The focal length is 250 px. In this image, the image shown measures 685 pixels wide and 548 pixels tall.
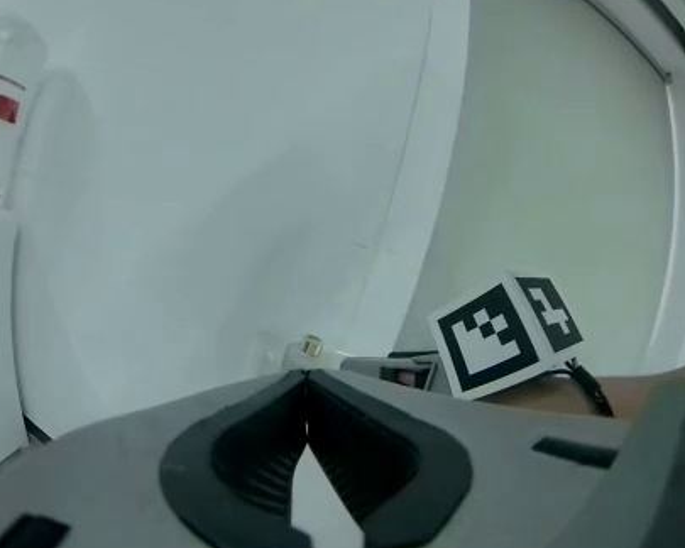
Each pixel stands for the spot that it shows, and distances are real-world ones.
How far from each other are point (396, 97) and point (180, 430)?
566 millimetres

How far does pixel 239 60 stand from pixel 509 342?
625 millimetres

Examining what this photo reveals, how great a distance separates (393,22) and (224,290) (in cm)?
68.0

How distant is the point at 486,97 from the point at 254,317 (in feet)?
2.835

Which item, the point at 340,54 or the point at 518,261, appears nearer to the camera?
the point at 340,54

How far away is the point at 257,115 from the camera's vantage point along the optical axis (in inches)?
16.38

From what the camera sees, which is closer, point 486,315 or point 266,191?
point 486,315

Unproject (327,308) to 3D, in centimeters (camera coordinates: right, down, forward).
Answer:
(-2.8, 6.5, 47.7)

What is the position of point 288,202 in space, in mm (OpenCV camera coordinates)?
(-97, -131, 444)

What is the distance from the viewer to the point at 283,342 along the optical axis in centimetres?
46.6

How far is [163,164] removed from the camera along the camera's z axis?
40.8cm

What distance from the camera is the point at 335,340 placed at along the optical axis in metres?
0.486

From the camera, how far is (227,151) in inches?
16.52

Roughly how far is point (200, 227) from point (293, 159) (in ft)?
0.727

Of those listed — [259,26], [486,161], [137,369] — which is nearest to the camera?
[259,26]

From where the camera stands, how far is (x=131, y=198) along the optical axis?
40.9 centimetres

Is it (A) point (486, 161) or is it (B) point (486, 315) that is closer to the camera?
(B) point (486, 315)

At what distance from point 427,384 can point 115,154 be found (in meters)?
0.684

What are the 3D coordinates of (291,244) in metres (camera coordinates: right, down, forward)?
(-0.092, -0.054, 0.455)

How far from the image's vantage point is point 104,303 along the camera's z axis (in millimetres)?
432

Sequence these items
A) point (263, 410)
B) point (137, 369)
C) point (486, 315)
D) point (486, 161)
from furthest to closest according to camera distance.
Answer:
point (486, 161) → point (137, 369) → point (486, 315) → point (263, 410)

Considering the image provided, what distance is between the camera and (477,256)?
0.670m

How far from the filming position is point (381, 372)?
0.214 m
